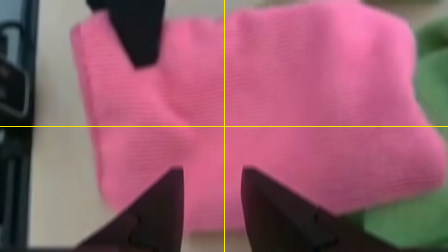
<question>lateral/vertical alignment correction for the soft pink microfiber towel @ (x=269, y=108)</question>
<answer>2.3 centimetres right, 1.6 centimetres up</answer>
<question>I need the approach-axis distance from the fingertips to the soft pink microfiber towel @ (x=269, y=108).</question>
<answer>2.9 centimetres</answer>
